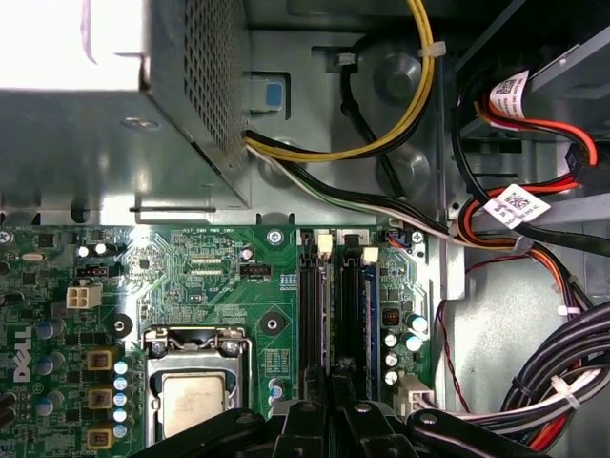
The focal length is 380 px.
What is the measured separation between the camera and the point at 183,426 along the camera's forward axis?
0.590ft

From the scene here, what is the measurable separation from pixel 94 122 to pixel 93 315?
153 millimetres

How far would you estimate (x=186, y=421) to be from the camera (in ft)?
0.589

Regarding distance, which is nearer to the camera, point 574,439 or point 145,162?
point 145,162

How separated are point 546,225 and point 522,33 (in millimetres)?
78

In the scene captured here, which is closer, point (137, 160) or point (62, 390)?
point (137, 160)

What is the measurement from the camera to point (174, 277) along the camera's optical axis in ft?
0.618

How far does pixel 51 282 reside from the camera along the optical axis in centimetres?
18.5

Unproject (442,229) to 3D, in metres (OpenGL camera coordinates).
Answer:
(0.068, 0.002, -0.185)

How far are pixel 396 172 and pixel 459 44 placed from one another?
0.256 ft

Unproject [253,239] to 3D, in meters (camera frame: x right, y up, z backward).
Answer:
(-0.026, -0.002, -0.191)

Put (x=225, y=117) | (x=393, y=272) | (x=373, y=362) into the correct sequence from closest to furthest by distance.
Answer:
(x=225, y=117)
(x=373, y=362)
(x=393, y=272)

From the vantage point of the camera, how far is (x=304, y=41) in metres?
0.208

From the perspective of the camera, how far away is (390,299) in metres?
0.192

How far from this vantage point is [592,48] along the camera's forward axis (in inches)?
4.47

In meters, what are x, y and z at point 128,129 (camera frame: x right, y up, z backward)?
(-0.031, 0.018, -0.066)

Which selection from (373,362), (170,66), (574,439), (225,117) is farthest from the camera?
(574,439)

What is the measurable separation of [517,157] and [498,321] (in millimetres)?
91

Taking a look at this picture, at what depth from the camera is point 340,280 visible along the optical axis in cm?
18.4

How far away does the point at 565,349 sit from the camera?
0.143 metres

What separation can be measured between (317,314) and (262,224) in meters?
0.052

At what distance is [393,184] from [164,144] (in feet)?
0.492

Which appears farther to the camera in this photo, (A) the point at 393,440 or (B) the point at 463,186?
(B) the point at 463,186
